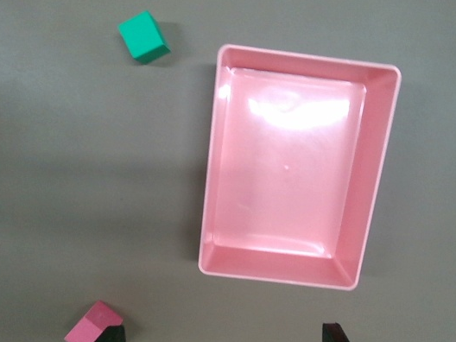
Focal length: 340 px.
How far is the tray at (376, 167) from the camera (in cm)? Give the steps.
Actual span: about 32.4 cm
Edges: (282, 282), (310, 56)
Apparent span = sqrt((310 - 282)^2 + (282 - 56)^2) = 228 px
Depth = focal length * actual span / apparent span = 340 * 32.4 / 228 = 48.3 cm
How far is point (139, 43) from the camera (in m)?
0.470
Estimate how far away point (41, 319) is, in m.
0.632
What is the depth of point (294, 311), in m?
0.623
